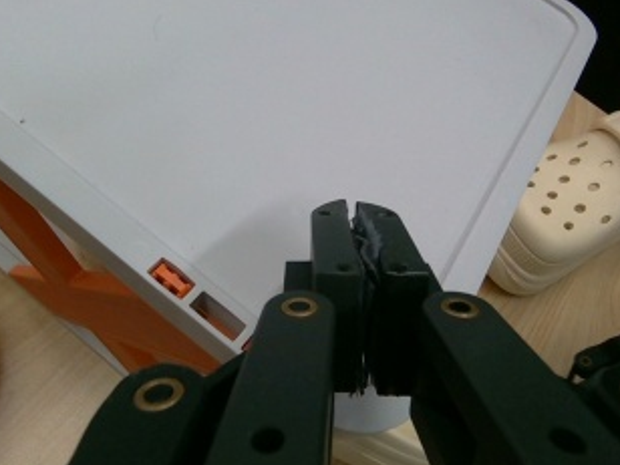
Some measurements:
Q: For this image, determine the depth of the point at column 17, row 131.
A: 10.1 cm
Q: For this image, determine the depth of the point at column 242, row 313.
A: 9.5 cm
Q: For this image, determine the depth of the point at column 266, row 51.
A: 14.3 cm
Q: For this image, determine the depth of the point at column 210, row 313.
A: 9.7 cm
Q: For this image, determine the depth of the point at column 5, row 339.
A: 23.3 cm
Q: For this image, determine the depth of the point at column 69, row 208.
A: 9.6 cm
